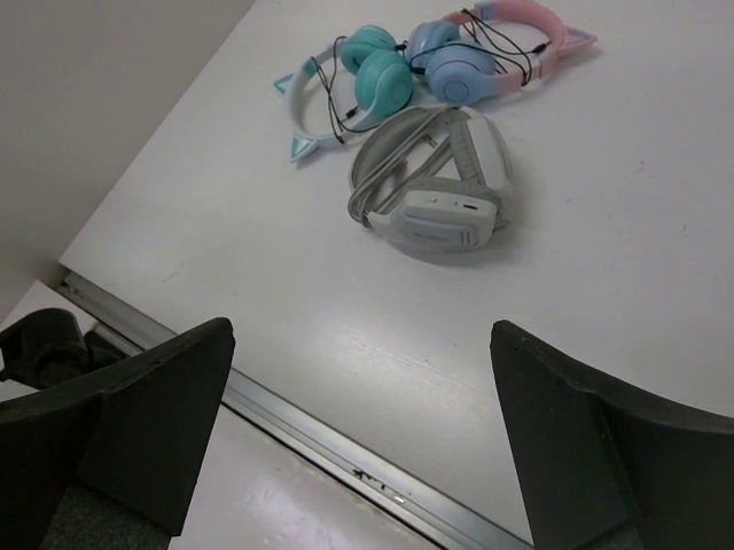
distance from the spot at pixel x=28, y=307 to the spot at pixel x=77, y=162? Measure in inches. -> 10.0 inches or so.
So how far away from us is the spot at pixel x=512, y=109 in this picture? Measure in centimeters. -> The spot at pixel x=512, y=109 sits about 59.2 centimeters away.
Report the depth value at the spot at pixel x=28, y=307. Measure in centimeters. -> 72.7 centimeters from the camera.
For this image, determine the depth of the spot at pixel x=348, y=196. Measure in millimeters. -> It's about 619 millimeters away.
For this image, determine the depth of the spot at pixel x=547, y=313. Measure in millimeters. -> Close to 463 millimeters.
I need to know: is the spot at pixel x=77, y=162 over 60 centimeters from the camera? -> yes
